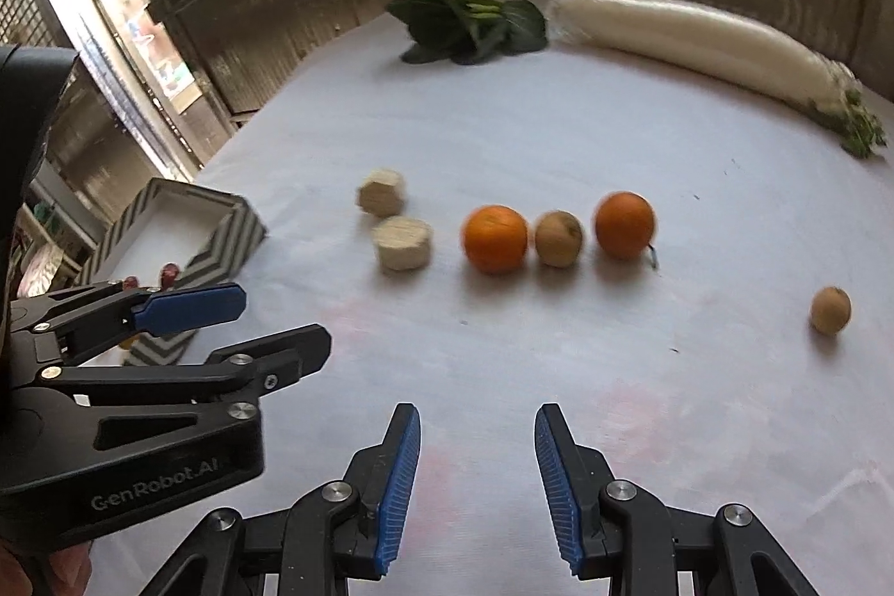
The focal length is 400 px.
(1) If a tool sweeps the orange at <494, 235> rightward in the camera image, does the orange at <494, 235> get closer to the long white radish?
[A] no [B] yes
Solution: B
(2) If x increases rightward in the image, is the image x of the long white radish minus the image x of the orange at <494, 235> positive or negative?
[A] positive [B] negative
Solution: A
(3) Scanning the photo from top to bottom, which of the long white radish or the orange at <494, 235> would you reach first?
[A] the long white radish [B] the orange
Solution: A
